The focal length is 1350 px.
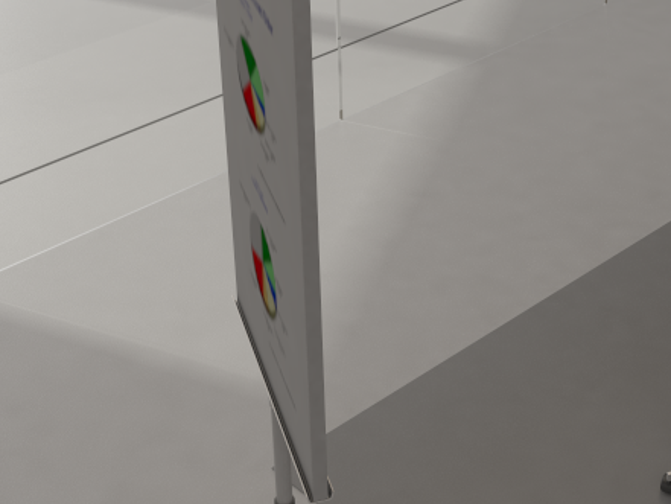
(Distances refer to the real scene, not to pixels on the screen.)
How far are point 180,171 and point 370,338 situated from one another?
4.14ft

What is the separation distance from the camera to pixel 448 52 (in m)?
6.27

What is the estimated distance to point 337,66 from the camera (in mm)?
5797

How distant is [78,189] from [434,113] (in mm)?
1714

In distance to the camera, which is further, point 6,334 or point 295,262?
point 6,334

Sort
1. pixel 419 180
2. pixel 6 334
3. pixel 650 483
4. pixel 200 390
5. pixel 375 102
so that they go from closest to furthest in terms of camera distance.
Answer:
pixel 650 483 → pixel 200 390 → pixel 6 334 → pixel 419 180 → pixel 375 102

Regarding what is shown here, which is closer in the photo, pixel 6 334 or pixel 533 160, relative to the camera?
pixel 6 334

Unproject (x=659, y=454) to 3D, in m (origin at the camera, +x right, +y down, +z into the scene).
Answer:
(0.97, 0.60, 4.09)

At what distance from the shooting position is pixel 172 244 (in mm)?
5139

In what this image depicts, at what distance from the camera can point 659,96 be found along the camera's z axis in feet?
19.9

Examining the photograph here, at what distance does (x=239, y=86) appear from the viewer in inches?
99.3

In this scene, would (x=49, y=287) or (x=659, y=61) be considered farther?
(x=659, y=61)

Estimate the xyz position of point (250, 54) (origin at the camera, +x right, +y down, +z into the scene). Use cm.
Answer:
(-15, -35, 236)

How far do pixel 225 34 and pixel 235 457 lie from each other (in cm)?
187

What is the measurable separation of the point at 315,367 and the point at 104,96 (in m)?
2.92

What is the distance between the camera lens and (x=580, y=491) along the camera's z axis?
13.0 feet

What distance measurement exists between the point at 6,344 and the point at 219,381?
77 centimetres

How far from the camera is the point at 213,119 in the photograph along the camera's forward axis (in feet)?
17.8

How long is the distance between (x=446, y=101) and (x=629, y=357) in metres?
1.96

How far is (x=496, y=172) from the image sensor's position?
554 centimetres

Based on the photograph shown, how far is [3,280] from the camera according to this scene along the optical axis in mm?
4962

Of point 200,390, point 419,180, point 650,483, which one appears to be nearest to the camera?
point 650,483

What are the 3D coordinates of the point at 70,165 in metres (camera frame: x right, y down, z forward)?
(-0.99, -0.33, 5.03)
